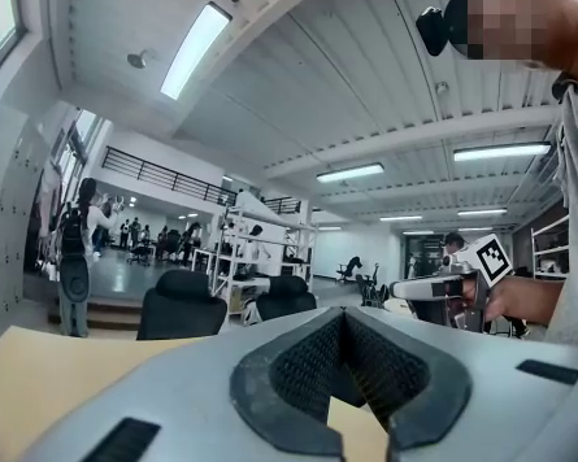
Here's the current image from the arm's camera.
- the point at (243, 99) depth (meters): 2.101
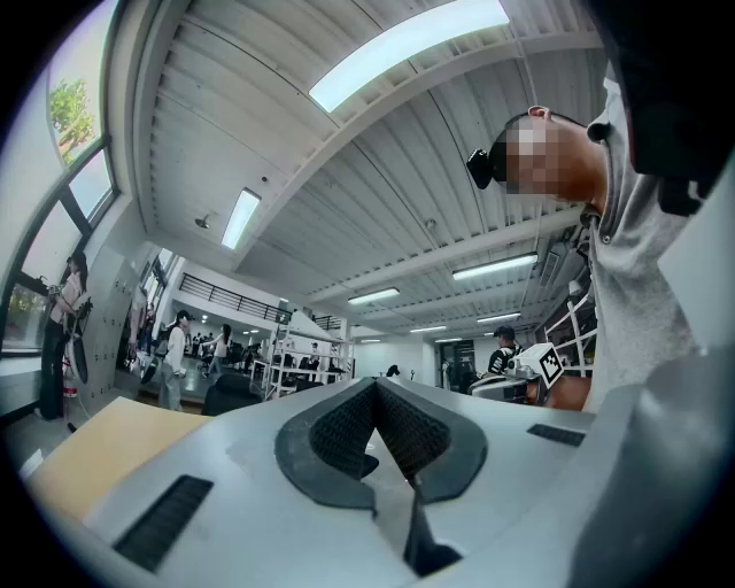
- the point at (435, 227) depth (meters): 2.089
